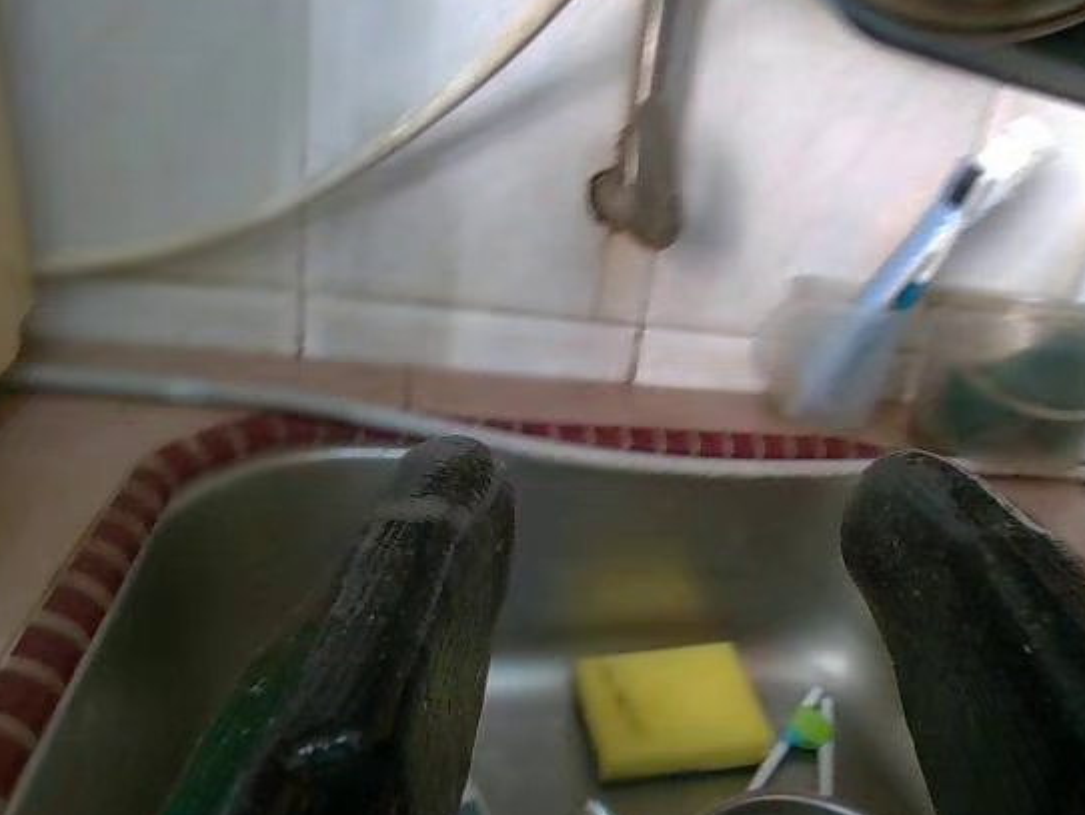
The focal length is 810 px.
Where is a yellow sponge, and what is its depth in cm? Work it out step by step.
Location: (673, 705)
Endpoints: (585, 722), (760, 702)
Apparent size = √((760 - 585)² + (722 - 702)²) = 176 px
True size ≈ 9.8 cm
Depth = focal length · true size / apparent size = 810 · 9.8 / 176 = 45.1 cm
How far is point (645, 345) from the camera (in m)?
0.49
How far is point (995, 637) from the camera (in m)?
0.07
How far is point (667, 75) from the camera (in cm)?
42.4
